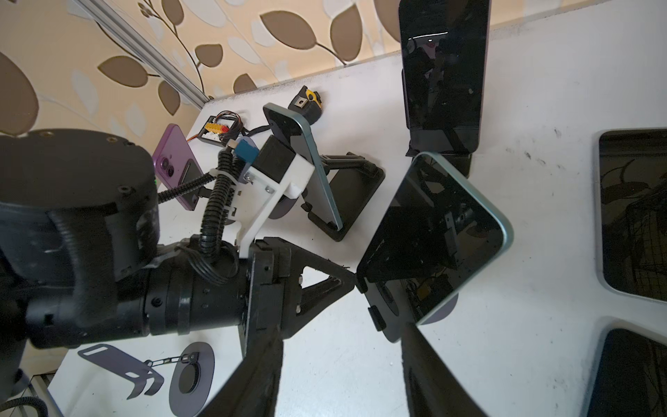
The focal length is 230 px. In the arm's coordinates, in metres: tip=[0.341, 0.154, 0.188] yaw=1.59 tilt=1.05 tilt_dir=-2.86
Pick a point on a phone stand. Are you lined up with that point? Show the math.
Phone stand: at (388, 325)
Going straight down, the gripper lands at: (411, 342)
Offset right in the image ≈ -0.010 m
Offset up in the image ≈ 0.011 m
Image right, in the arm's axes = (cos(yaw), sin(yaw)) = (cos(1.59), sin(1.59)) = (-0.019, 1.000)
Image up, in the arm's axes = (-sin(yaw), cos(yaw)) = (-1.000, -0.019)
Move = offset right × image right + offset up × image up = -0.010 × (-0.019, 1.000) + 0.011 × (-1.000, -0.019) = (-0.011, -0.010) m
Target = tip + move = (0.341, 0.154) + (-0.011, -0.010) = (0.330, 0.144) m
Length of the move = √((-0.011)² + (-0.010)²) = 0.015 m
Lined up (within 0.02 m)? 0.015 < 0.02, so yes
